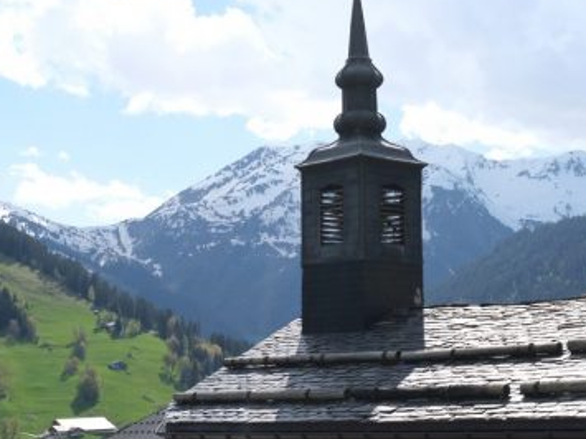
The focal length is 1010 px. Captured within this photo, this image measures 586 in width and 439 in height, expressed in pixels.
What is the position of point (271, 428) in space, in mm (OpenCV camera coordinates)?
(-309, 3173, 15623)

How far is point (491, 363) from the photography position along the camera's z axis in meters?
14.6

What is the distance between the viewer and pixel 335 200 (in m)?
21.2

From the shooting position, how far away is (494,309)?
18446 mm

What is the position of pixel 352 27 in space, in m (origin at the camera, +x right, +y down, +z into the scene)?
(1.35, -4.37, 22.82)

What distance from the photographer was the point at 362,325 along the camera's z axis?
65.3ft

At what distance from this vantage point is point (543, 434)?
11.8 metres

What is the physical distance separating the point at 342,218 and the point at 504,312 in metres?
4.48

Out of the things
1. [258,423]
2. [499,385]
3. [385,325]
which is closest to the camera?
[499,385]

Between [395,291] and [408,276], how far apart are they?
53 centimetres

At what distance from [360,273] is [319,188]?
226cm

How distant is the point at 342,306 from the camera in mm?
20393

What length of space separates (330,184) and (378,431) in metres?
8.25

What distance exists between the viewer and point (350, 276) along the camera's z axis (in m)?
20.4

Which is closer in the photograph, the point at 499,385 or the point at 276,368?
the point at 499,385

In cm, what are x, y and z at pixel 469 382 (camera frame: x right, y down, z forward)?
(245, 225, 1396)

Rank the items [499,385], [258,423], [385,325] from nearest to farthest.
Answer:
[499,385] → [258,423] → [385,325]

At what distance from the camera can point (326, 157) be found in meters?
21.6

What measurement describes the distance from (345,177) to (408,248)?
6.48 feet

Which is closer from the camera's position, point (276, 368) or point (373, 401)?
point (373, 401)

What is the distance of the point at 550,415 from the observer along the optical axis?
11882mm

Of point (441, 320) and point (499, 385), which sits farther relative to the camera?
point (441, 320)

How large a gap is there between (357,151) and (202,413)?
6.54m
